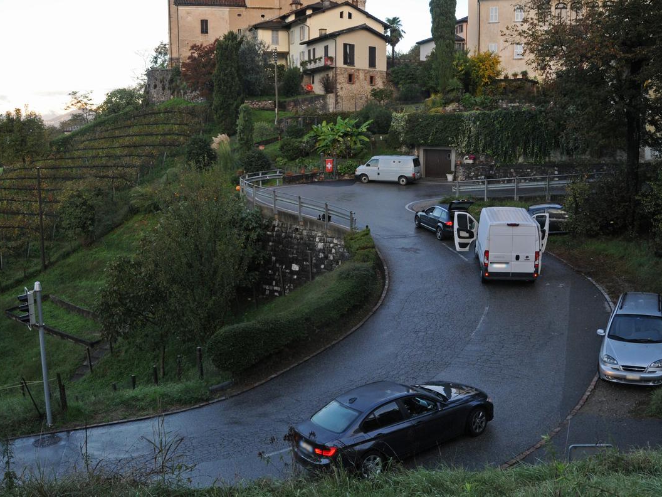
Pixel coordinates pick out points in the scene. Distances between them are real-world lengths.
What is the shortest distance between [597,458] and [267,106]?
2240 inches

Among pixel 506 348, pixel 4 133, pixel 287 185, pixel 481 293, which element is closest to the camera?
pixel 506 348

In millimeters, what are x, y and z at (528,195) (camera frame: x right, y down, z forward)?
(10092, -2712, 31655)

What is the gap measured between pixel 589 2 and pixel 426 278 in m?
11.7

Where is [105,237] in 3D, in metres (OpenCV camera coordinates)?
(-15.11, -0.74, 43.01)

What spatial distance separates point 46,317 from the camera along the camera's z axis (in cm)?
3303

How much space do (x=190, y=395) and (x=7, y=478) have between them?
653cm

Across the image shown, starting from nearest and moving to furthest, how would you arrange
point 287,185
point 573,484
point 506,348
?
1. point 573,484
2. point 506,348
3. point 287,185

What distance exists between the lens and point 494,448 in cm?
1081

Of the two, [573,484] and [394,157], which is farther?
[394,157]

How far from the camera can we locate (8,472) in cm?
840

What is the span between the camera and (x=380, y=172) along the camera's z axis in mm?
40979

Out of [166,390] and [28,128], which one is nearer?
[166,390]

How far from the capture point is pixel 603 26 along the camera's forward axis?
21.5m

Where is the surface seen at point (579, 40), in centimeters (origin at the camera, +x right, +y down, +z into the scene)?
(883, -738, 2187)

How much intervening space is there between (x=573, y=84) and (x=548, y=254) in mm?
6504

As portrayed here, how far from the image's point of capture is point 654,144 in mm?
23835

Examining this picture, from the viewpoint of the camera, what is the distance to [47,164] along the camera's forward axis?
58736mm

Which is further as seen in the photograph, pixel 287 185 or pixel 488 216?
pixel 287 185

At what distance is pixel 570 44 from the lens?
870 inches

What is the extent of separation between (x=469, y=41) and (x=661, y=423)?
49.2 m

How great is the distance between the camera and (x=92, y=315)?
3127 cm

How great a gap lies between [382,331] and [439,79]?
34.0m
